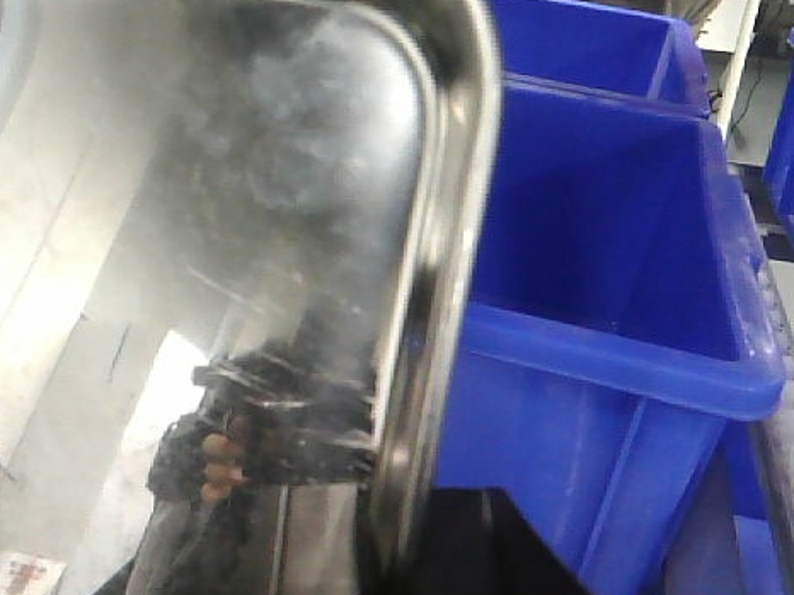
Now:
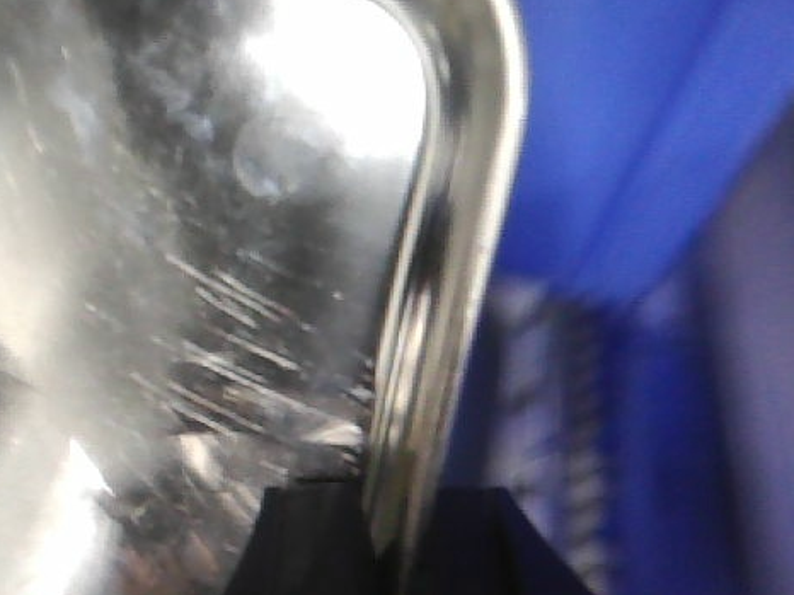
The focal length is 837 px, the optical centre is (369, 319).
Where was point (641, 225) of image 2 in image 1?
[593, 565]
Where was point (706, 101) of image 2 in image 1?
[616, 482]
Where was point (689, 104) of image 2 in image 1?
[605, 483]
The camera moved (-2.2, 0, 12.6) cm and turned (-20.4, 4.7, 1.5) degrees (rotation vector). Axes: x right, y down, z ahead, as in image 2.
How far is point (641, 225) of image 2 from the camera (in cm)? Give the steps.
Match in image 1: (593, 565)
Lens distortion: small
With the camera's turn undone = (593, 565) rotated by (20.4, -4.7, -1.5) degrees = (516, 254)
Shift in x = 516 - 641 = -125 px
Pixels from centre = 516 - 369 = 147 px
Depth = (focal length · move right - pixels from centre · move ahead) / shift = (837 · (-2.2) - 147 · 12.6) / (-125) = (-1841.4 - 1852.2) / (-125) = -3693.6 / (-125) = 29.5 cm
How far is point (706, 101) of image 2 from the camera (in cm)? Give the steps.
Match in image 1: (616, 482)
Lens distortion: small
With the camera's turn undone = (616, 482) rotated by (20.4, -4.7, -1.5) degrees = (542, 175)
Shift in x = 542 - 706 = -164 px
Pixels from centre = 542 - 369 = 173 px
Depth = (focal length · move right - pixels from centre · move ahead) / shift = (837 · (-2.2) - 173 · 12.6) / (-164) = (-1841.4 - 2179.8) / (-164) = -4021.2 / (-164) = 24.5 cm
